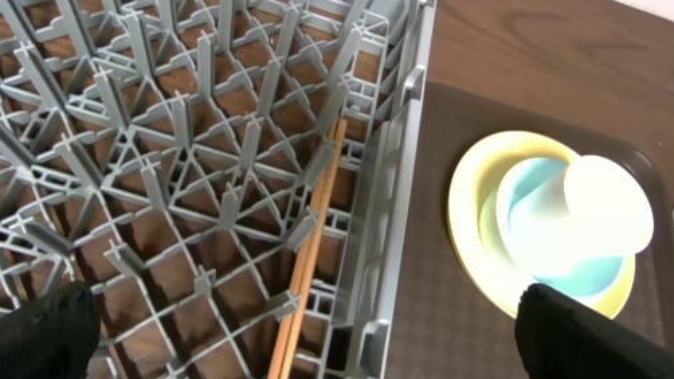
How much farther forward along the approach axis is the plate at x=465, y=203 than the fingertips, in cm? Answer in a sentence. Measured along the approach axis, the fingertips are short of the plate at x=465, y=203 by 26.0 cm.
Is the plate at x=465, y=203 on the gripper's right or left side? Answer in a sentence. To center on the plate at x=465, y=203, the arm must translate right.
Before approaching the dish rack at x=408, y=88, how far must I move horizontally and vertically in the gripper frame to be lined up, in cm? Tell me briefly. The gripper should go 8.2 cm right and 3.0 cm down.
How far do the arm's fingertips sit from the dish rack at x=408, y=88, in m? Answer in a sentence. The straight-line distance between the gripper tips and the dish rack at x=408, y=88 is 0.271 m.
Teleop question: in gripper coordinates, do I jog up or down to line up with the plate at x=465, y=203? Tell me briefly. Move down.
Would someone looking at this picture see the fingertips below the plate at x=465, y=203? Yes.
